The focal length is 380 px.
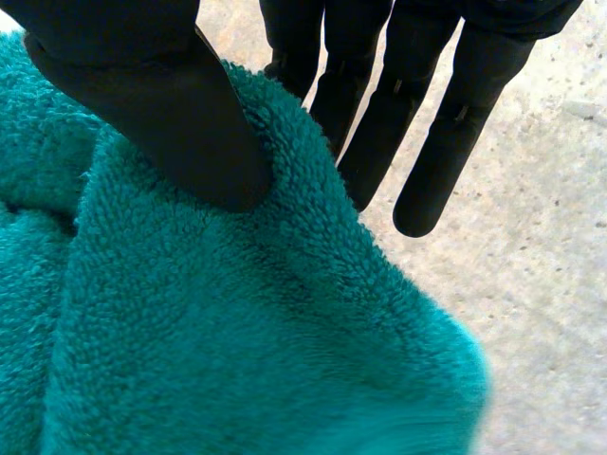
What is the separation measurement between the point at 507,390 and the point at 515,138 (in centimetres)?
36.0

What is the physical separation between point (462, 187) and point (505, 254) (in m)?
0.115

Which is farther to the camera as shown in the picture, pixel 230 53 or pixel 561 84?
pixel 230 53

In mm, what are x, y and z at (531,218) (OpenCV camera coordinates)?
(327, -8, 525)

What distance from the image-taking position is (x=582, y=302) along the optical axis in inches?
19.58

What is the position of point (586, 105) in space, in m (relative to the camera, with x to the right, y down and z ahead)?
(0.392, -0.163, 0.506)

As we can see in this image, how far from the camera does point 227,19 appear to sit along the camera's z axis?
736 millimetres

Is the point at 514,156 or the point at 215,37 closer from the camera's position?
the point at 514,156

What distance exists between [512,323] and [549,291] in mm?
67

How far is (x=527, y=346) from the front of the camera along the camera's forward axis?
0.519 m

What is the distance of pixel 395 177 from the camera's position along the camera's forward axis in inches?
23.61

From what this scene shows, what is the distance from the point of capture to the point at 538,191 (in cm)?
52.3

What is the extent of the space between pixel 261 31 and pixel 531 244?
59.1 centimetres

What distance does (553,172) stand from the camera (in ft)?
1.696

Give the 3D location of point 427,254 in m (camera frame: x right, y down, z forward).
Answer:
(0.196, 0.046, 0.576)

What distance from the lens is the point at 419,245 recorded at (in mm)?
581

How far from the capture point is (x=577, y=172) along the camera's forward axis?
19.95 inches

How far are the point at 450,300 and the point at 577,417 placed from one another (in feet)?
0.703

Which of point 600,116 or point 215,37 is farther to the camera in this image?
point 215,37

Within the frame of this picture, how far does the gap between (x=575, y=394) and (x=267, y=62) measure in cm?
71.6

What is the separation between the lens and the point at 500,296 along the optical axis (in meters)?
0.535
